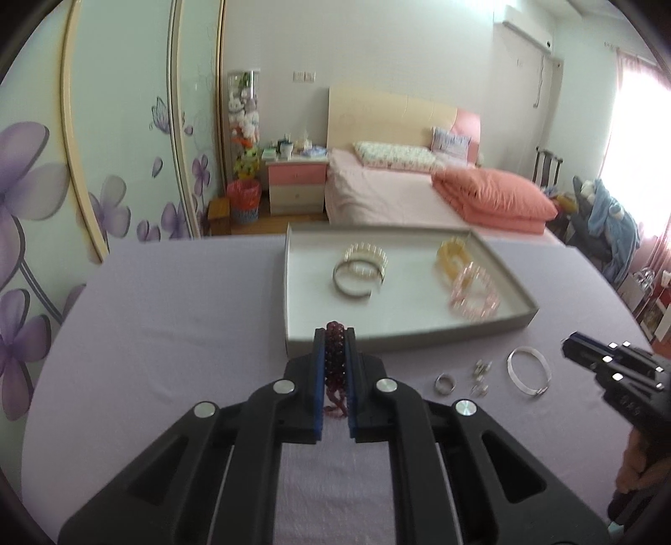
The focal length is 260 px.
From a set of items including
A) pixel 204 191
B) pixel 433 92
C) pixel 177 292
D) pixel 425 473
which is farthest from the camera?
pixel 433 92

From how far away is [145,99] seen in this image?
679 mm

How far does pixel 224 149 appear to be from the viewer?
1814mm

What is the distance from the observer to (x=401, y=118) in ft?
6.125

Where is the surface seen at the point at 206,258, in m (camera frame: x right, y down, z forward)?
(-0.193, -0.024, 0.356)

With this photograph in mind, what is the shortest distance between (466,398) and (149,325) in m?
0.365

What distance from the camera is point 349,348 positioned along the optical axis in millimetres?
102

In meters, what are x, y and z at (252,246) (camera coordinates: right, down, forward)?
(-0.128, -0.043, 0.386)

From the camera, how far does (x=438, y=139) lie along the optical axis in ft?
6.256

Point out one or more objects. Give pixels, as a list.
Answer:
- dark red bead bracelet (334, 360)
- thin silver bangle (527, 371)

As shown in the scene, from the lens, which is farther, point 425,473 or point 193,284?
point 193,284

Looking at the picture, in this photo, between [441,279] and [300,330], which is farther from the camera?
[441,279]

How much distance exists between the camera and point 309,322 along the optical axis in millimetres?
278

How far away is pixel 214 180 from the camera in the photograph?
1.736 metres

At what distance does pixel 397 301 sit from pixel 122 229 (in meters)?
0.958

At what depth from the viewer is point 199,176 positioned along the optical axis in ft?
4.702

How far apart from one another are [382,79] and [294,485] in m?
2.398

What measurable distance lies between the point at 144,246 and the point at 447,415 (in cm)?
49.3
